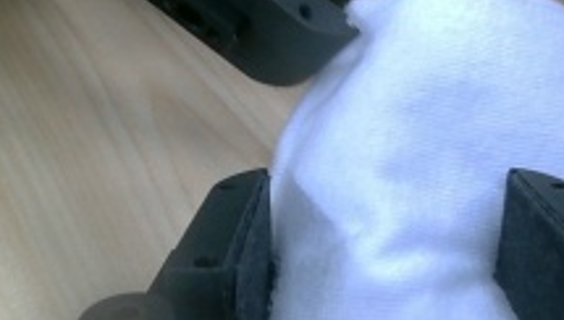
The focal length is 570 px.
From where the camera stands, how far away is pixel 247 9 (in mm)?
108

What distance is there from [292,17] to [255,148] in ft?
0.17

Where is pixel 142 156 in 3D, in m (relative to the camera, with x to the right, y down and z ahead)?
(-0.037, -0.001, 0.158)

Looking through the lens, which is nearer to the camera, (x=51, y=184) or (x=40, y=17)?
(x=51, y=184)

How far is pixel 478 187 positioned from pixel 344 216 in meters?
0.02

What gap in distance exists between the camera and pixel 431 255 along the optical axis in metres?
0.08

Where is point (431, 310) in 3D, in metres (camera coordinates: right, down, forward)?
(0.021, 0.021, 0.078)

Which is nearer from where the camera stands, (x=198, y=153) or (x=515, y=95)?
(x=515, y=95)

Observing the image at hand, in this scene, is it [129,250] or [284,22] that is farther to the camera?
[129,250]

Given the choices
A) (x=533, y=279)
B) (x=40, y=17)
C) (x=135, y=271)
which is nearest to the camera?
(x=533, y=279)

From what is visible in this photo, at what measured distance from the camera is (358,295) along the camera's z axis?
79mm

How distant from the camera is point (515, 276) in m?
0.08

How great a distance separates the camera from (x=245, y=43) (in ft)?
0.38

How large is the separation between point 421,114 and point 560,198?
2.5cm

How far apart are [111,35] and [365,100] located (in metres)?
0.11

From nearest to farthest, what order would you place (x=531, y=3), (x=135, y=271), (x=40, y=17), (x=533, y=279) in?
(x=533, y=279) < (x=531, y=3) < (x=135, y=271) < (x=40, y=17)

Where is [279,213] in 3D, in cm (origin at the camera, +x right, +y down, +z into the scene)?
(0.0, 0.9, 9.6)

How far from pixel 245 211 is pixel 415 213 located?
0.083 feet

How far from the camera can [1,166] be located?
0.17 metres

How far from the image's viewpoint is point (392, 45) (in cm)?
9.3

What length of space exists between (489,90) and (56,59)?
5.42 inches

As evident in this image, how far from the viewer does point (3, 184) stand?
164 mm

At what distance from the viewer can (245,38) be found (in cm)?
11.3
